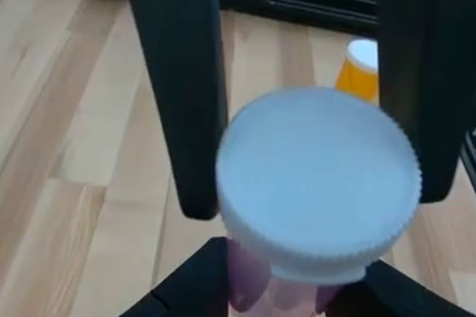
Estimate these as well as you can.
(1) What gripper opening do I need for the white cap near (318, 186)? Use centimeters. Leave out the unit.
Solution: 2.6
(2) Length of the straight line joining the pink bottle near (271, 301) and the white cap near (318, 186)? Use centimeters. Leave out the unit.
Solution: 3.5
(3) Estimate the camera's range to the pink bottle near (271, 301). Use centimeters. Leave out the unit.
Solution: 8.2
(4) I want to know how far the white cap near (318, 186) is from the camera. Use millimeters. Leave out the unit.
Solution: 55
